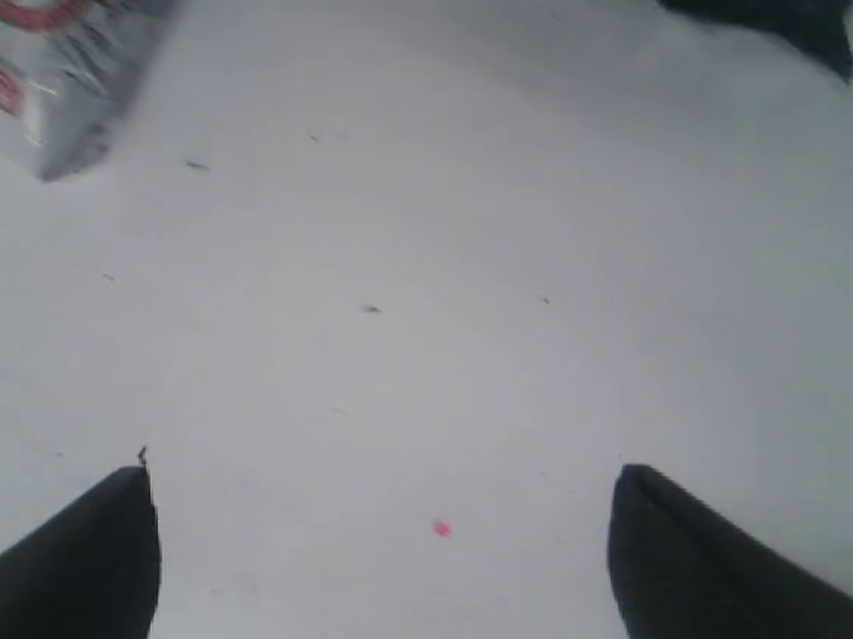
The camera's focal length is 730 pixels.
In the camera's picture, would you move the gripper up or down to point at the carton at (x=34, y=73)? Answer: up
Please tell me the depth of the carton at (x=34, y=73) as seen from the camera. [centimetres] Answer: 20.9 cm
left or right of the gripper, the carton at (x=34, y=73)? Answer: left
